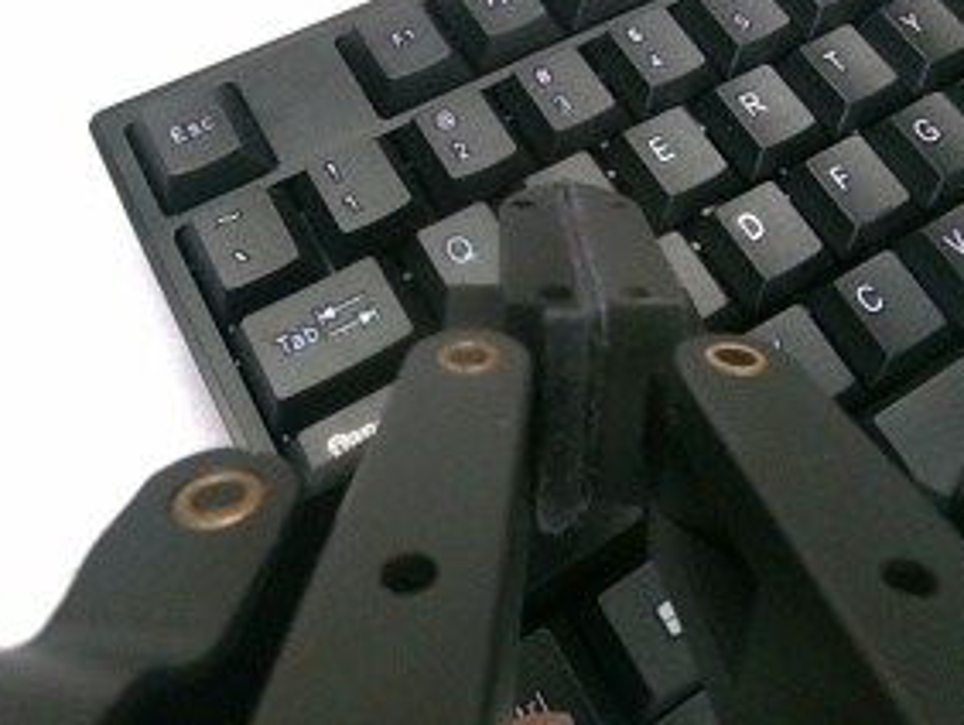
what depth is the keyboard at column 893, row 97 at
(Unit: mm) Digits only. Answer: 129
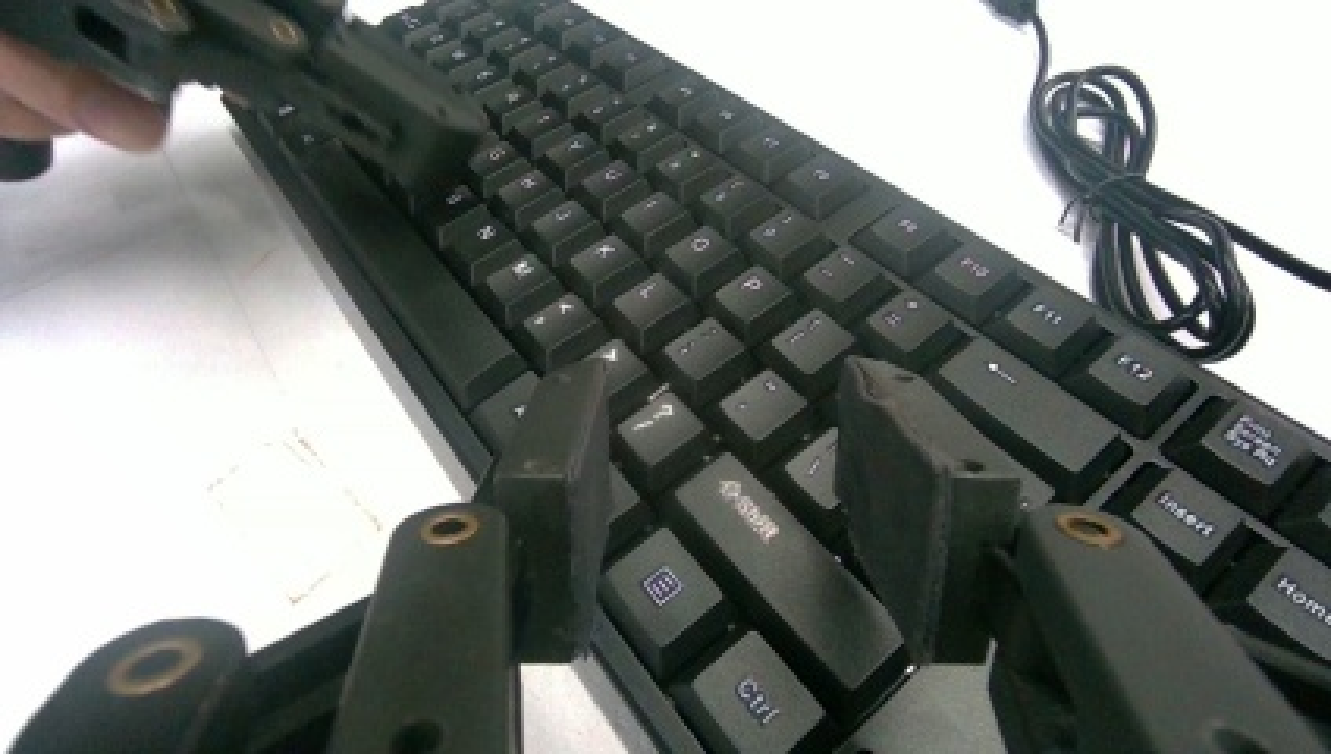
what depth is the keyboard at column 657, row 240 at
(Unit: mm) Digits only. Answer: 171
